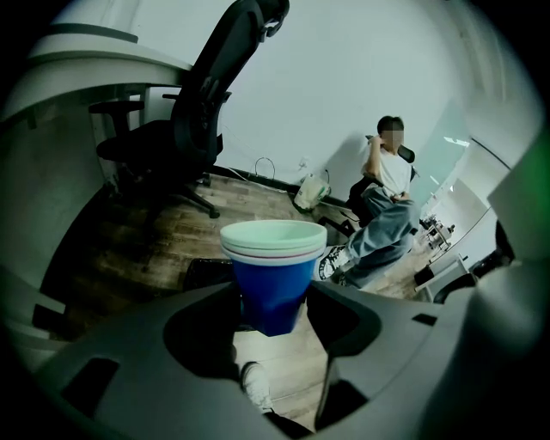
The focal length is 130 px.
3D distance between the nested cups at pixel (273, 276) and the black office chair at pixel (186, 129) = 21 in
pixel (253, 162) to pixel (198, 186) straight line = 20 in
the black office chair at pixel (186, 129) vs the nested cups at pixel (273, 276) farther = The black office chair
